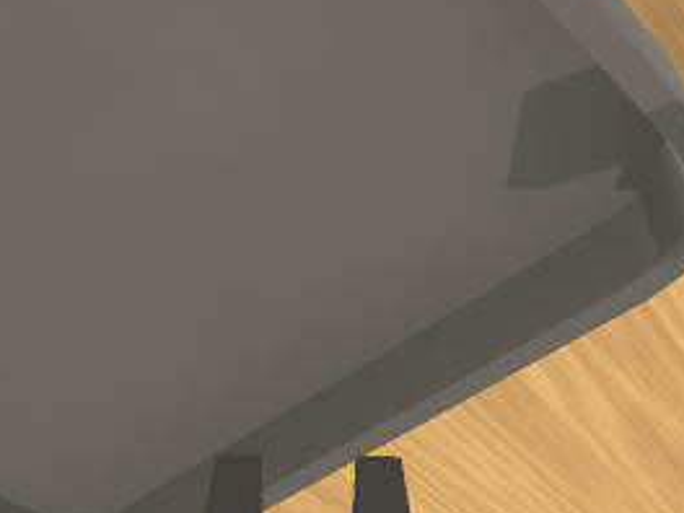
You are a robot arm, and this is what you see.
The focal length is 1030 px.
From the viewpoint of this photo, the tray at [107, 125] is 12.4 cm away.
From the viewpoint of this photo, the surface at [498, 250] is 14.0 cm away.
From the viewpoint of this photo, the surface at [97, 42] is 11.6 cm away.
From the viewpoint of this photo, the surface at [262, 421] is 16.5 cm away.
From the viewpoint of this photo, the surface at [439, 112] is 12.4 cm away.
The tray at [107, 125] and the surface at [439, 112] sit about 4.0 cm from each other.
